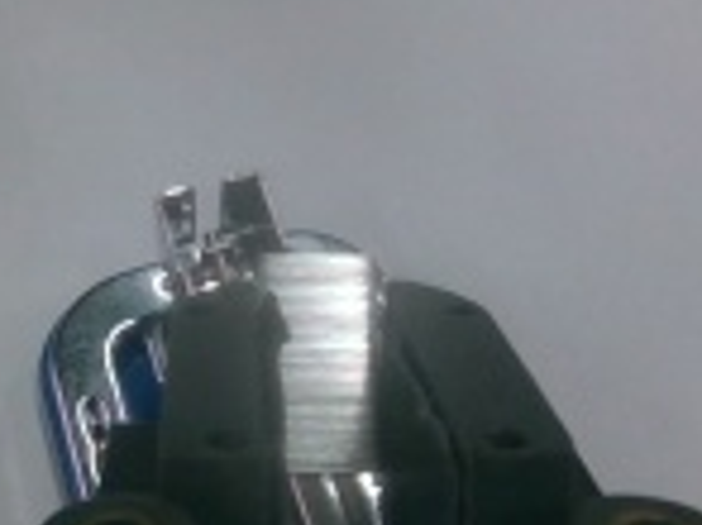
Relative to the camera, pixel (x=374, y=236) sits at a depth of 18.6 centimetres.
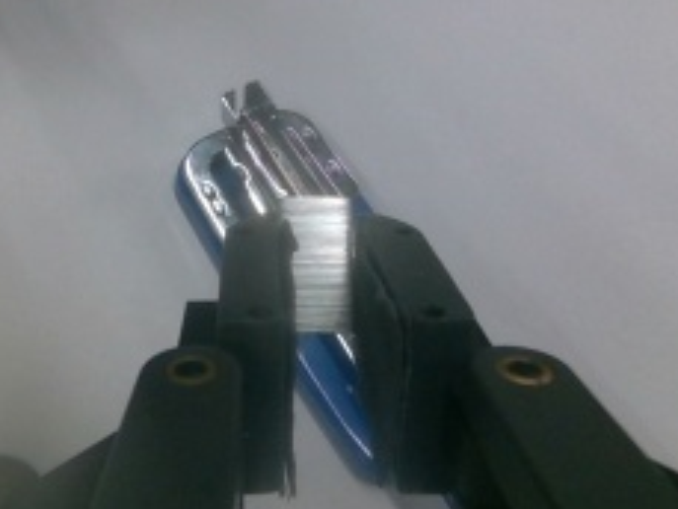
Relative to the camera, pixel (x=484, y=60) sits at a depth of 28.9 centimetres.
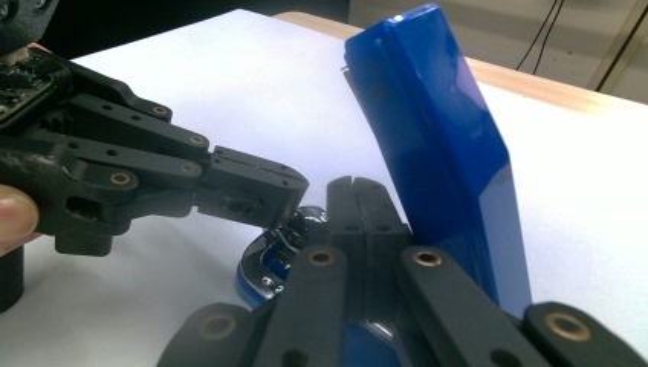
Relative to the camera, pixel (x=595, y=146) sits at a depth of 23.3 centimetres.
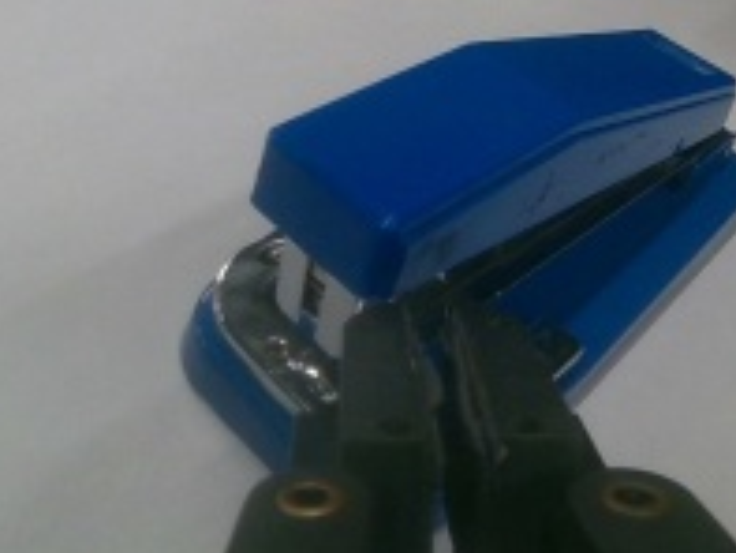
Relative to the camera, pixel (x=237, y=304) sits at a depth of 13.5 centimetres.
